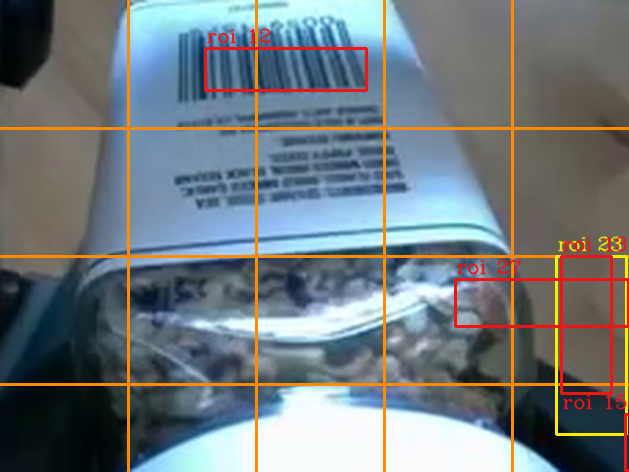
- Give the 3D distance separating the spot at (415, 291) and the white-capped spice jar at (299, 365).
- 1.2cm
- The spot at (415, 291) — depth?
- 8.0cm
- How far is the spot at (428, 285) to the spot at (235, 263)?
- 1.7cm
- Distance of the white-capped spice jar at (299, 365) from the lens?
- 7.6cm
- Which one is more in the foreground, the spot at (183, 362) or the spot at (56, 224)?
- the spot at (183, 362)
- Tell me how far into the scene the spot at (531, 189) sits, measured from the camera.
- 32.3cm
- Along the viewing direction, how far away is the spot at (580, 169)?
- 31.6cm
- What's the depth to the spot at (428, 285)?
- 8.0cm
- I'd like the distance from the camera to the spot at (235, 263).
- 8.0cm
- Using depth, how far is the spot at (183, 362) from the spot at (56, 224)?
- 34.9cm
